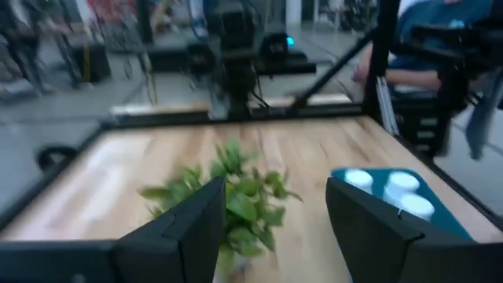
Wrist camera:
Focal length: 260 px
- Tell me whether the plant at (254, 215) is left or right of the end effector.
= left
- How deep is the plant at (254, 215) relative to the fingertips, in the gripper's pointing direction? Give it in centimeters. Leave out the unit.
= 9.4
- The gripper must shift which way to line up with the round cap at (416, 204), left or right?
= right
- Along the gripper's forward direction, how far do the fingertips have left to the bottle at (358, 179)? Give it in centimeters. Leave out the unit.
= 21.2
